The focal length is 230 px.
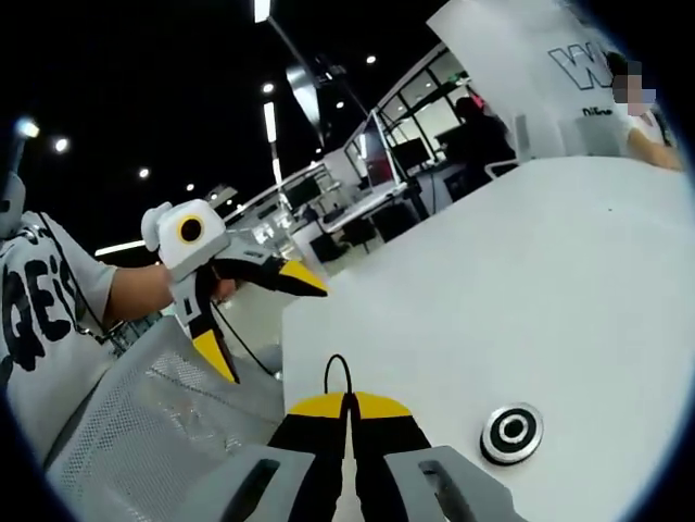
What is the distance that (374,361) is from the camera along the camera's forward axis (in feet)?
0.796

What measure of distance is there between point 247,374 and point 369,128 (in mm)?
713

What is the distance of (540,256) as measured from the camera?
0.231 m

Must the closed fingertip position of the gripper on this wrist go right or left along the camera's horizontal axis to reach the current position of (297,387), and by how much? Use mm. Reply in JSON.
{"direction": "left", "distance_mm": 70}

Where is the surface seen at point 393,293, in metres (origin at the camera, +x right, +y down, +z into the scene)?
(0.070, 0.025, 0.357)

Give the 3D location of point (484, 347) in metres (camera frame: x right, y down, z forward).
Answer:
(0.125, 0.065, 0.179)

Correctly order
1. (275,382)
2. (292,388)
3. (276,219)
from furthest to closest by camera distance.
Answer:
(276,219)
(275,382)
(292,388)

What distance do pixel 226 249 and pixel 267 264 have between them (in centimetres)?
5.8

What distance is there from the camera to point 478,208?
501 mm

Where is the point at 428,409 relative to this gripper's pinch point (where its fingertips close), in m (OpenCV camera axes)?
(0.060, 0.045, 0.031)

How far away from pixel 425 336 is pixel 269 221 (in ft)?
13.983

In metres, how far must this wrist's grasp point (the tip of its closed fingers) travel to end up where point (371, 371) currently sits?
0.113

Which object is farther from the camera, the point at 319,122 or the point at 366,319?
the point at 319,122

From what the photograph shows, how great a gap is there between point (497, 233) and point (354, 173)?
4.714 m

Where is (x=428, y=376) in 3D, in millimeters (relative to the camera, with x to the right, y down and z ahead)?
(72, 91, 187)

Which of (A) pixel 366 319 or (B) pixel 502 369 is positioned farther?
(A) pixel 366 319

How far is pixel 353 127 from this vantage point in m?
4.085

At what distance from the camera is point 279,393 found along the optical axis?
0.277 meters

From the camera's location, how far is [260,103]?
2102 mm

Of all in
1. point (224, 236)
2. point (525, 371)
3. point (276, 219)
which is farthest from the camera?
point (276, 219)

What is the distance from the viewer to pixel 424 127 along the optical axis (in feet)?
10.327

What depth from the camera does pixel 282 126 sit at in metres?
2.953

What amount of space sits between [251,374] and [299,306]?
25.0cm

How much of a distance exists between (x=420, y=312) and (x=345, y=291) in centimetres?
20.1

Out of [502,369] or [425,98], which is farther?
[425,98]

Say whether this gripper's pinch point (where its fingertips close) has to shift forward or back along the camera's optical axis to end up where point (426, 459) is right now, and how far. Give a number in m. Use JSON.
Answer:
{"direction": "back", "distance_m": 0.079}

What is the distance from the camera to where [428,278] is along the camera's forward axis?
34.0cm
